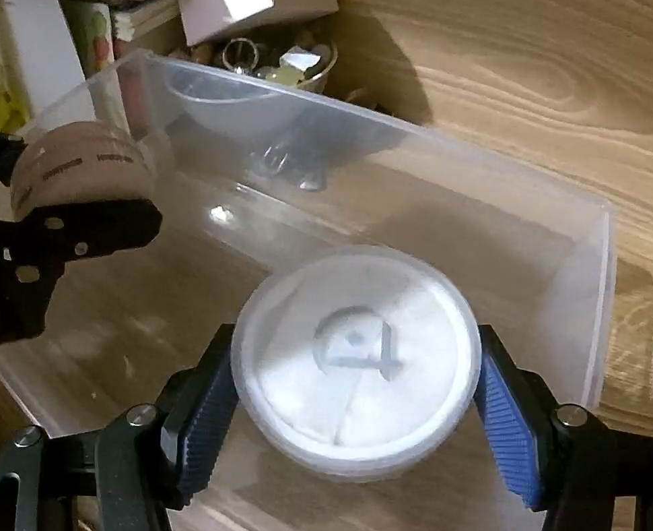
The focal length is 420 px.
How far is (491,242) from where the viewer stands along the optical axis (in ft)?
0.585

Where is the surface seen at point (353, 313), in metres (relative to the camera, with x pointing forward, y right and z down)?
(0.107, 0.007, 0.012)

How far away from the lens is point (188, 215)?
22.8 cm

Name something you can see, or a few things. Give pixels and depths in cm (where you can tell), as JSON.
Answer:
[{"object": "clear bin", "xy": [590, 294]}, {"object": "white jar", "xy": [356, 361], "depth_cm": 9.7}]

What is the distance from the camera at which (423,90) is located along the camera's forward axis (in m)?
0.256

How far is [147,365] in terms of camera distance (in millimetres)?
174

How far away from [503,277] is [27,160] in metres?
0.212

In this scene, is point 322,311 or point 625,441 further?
point 322,311

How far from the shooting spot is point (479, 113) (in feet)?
0.815

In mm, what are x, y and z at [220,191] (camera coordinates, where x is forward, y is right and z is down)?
(237, -62, -43)

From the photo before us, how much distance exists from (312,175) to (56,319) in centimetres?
15.7

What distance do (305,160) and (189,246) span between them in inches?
3.03

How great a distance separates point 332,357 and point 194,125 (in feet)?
0.591

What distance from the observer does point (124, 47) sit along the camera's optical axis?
0.205 m

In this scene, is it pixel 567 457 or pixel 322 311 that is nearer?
pixel 567 457

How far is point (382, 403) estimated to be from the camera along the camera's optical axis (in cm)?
8.9

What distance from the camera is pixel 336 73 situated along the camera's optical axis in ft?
0.898
